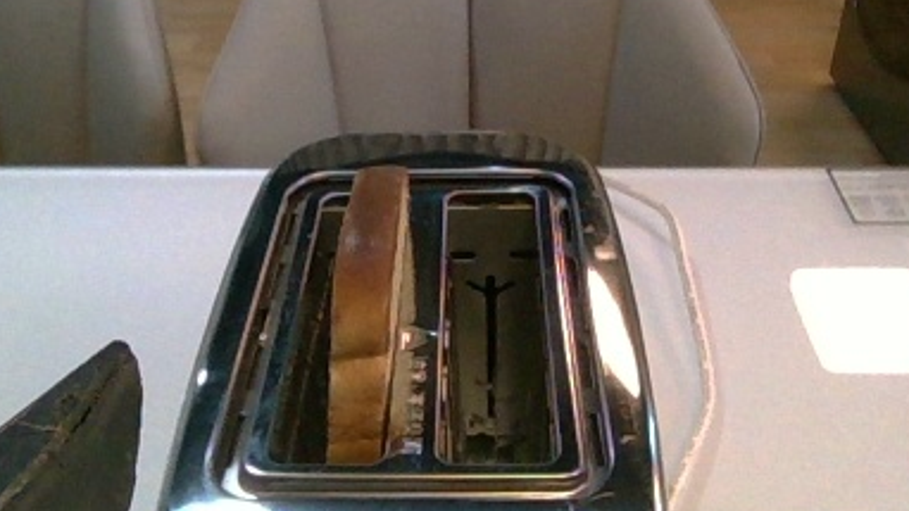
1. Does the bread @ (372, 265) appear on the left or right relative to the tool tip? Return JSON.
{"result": "left"}
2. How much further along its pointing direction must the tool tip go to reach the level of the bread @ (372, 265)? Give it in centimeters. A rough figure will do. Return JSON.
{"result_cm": 18}
